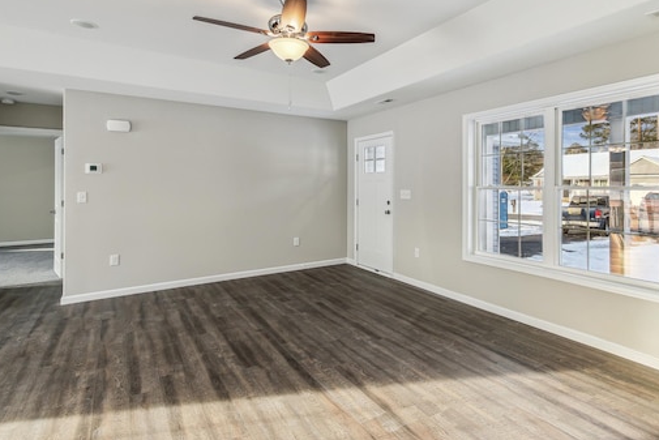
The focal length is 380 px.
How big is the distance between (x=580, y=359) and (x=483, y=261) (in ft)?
4.60

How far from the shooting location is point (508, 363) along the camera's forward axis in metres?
2.93

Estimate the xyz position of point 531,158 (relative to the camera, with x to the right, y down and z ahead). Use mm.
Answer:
(2094, -635, 3726)

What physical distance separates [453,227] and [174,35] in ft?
12.1

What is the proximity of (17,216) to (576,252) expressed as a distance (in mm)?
10624

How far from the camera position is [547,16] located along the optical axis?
105 inches

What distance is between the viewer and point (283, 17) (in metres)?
2.83

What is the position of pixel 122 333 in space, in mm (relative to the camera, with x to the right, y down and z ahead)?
(-1933, 1058, 3823)

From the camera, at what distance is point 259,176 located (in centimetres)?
588

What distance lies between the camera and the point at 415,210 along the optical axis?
513 cm

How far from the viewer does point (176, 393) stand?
270 cm

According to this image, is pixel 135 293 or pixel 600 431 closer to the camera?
pixel 600 431

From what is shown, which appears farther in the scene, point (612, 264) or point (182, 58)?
point (182, 58)

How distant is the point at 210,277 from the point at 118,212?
57.5 inches

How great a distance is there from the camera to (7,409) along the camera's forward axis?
8.47 feet

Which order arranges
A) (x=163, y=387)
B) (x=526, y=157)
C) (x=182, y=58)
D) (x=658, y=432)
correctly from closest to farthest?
(x=658, y=432) → (x=163, y=387) → (x=526, y=157) → (x=182, y=58)

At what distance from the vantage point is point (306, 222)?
630cm

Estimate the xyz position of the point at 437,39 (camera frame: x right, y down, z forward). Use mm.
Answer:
(1063, -1760, 3544)

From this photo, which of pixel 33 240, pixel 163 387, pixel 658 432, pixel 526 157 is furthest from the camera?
pixel 33 240

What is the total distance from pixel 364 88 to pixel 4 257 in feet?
24.5

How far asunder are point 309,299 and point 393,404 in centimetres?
234

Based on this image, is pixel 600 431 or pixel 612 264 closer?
pixel 600 431

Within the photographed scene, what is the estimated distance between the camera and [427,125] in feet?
15.8
